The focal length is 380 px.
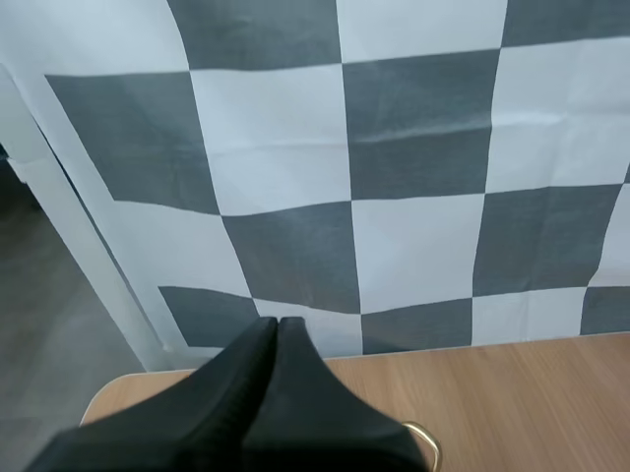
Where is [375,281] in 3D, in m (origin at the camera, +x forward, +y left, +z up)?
(0.506, -0.071, -0.061)

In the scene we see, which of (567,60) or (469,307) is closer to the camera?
(567,60)

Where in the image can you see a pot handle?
(423, 433)

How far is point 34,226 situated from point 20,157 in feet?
7.655

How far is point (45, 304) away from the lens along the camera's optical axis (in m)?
1.777

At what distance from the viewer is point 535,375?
1.650ft

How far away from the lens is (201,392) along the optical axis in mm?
70

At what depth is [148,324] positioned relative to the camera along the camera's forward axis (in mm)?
633

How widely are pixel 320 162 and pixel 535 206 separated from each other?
26.3 centimetres

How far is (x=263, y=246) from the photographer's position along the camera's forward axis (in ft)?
1.599

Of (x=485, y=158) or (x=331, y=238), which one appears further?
(x=331, y=238)

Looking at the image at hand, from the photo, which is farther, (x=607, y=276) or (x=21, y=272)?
(x=21, y=272)

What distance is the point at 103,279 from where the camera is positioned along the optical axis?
549mm

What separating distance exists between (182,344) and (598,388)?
0.621 metres

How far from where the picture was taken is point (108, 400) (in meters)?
0.536

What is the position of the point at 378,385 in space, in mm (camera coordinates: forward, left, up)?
(514, -76, -203)

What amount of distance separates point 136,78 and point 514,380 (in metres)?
0.575

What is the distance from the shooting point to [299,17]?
13.96 inches
